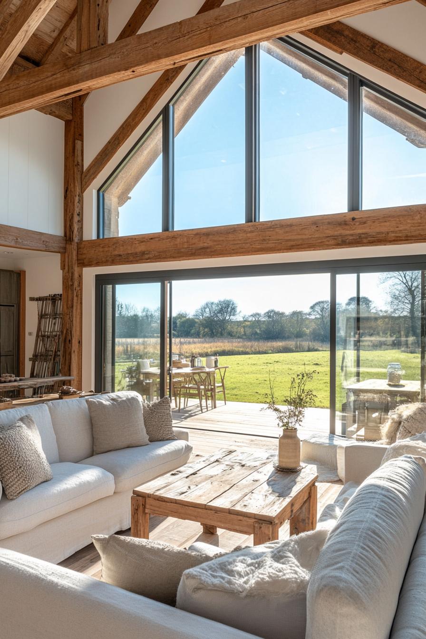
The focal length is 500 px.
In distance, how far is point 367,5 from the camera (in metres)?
2.90

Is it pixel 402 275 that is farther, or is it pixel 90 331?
pixel 90 331

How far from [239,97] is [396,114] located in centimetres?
201

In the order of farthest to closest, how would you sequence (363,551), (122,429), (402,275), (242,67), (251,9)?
1. (242,67)
2. (402,275)
3. (122,429)
4. (251,9)
5. (363,551)

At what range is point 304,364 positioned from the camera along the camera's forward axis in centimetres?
1241

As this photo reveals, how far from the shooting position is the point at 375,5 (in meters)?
2.92

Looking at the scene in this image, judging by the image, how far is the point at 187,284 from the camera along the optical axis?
12.6 meters

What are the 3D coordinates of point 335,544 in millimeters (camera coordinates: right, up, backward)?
(285, -521, -1168)

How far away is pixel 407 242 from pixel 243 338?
8.11 metres

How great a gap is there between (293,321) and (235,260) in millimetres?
6299

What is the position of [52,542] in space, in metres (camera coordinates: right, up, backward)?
(-0.92, -1.27, -2.87)

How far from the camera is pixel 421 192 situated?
17.4ft

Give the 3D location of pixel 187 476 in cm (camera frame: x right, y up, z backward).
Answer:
(-16, -96, -310)

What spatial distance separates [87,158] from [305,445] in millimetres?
5247

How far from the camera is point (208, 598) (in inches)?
46.9

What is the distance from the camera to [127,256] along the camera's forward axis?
22.9 feet

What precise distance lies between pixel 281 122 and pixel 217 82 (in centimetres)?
116

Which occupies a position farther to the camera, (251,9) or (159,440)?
(159,440)

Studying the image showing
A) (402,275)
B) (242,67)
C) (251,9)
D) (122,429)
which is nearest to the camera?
(251,9)

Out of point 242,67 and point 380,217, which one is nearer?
point 380,217

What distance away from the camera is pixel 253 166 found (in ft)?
20.6

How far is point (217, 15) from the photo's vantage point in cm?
333

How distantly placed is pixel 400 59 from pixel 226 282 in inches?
300
